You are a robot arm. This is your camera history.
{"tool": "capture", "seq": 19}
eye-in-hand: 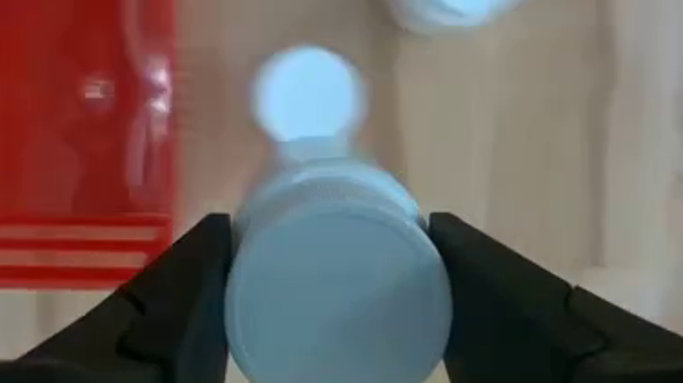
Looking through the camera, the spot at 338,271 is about 3.6 in away.
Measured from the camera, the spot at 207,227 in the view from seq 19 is 3.8 in away.
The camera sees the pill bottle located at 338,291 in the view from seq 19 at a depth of 3.6 in.
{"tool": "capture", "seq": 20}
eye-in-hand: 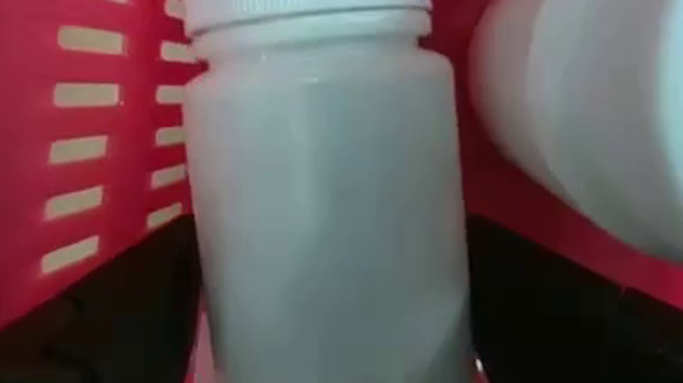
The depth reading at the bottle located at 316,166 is 3.0 in.
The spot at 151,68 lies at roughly 4.2 in from the camera.
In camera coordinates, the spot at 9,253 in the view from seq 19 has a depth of 10.0 in.
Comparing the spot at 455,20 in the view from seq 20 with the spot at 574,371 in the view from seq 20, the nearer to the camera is the spot at 574,371 in the view from seq 20.
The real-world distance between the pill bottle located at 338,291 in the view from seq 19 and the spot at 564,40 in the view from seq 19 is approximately 9.2 in.
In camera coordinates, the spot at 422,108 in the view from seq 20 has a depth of 3.2 in.
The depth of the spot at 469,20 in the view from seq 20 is 4.6 in.
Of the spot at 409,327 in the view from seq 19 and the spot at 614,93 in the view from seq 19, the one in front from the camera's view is the spot at 409,327 in the view from seq 19.
